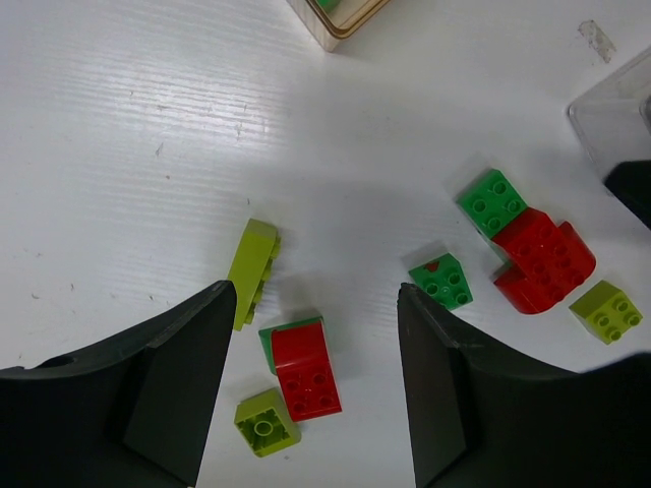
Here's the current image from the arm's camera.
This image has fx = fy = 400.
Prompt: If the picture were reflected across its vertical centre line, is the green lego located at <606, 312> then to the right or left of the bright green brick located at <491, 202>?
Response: left

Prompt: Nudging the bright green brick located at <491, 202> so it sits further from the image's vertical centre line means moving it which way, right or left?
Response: right

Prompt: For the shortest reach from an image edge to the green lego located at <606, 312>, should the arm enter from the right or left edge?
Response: right

